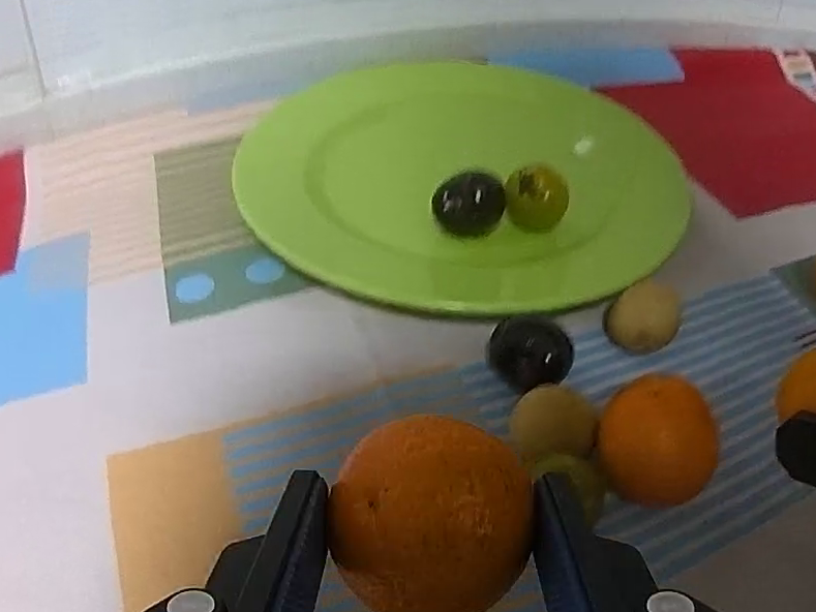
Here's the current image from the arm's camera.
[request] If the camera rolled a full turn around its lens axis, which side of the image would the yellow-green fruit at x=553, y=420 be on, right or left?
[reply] Right.
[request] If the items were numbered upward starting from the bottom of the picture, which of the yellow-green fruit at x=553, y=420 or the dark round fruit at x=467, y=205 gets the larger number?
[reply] The dark round fruit.
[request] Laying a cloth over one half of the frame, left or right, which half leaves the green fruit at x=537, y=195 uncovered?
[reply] Left.
